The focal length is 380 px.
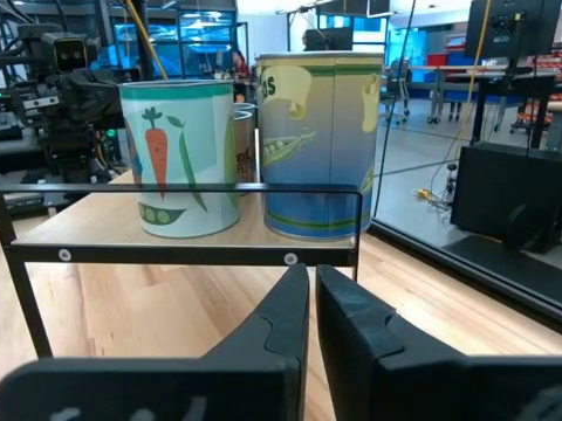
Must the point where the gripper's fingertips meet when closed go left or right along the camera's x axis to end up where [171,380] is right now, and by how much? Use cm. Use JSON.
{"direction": "left", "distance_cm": 2.0}

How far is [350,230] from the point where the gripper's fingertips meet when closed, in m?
0.11

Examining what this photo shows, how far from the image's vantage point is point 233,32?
14.040ft

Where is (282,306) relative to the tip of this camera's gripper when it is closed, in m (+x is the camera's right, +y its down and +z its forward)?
(-0.010, 0.000, -0.033)

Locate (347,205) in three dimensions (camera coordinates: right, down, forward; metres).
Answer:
(0.036, -0.003, 0.209)

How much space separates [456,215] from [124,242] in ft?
8.60

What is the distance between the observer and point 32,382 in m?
0.04

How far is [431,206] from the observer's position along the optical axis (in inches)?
111.05

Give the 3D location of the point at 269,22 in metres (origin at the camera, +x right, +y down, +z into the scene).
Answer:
(-0.126, -2.118, 4.283)

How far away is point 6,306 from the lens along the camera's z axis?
408 millimetres

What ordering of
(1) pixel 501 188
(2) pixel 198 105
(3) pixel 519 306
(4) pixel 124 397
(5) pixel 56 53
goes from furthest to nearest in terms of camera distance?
(1) pixel 501 188 → (5) pixel 56 53 → (3) pixel 519 306 → (2) pixel 198 105 → (4) pixel 124 397

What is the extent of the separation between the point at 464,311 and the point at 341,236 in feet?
0.83

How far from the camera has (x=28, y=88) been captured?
0.49m

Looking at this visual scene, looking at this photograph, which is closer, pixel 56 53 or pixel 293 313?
pixel 293 313

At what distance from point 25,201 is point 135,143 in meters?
0.59

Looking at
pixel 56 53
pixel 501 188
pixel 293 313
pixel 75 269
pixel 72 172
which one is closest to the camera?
pixel 293 313

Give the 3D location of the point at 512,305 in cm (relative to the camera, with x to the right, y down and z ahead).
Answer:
(24.2, 10.0, 39.5)

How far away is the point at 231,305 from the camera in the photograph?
0.41 m

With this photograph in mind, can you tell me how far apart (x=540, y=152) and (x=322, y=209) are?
2.42 meters

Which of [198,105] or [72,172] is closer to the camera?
[198,105]

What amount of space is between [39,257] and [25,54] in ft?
1.57

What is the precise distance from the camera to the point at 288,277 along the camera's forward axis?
0.09m

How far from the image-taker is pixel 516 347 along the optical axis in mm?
338

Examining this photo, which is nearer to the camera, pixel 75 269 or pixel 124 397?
pixel 124 397

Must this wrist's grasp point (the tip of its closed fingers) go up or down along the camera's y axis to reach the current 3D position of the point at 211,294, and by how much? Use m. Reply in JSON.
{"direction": "down", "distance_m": 0.076}

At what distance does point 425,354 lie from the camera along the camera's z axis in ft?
0.19

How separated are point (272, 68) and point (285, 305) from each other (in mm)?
151
